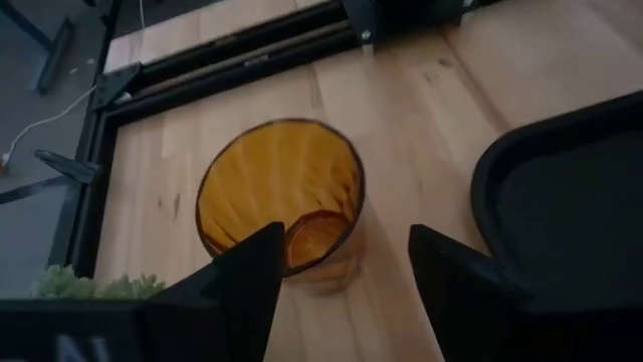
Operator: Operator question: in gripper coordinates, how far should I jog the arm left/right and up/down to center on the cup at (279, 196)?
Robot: Left by 4.0cm; down by 2.8cm.
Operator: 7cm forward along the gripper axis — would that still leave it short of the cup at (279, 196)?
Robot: Yes.
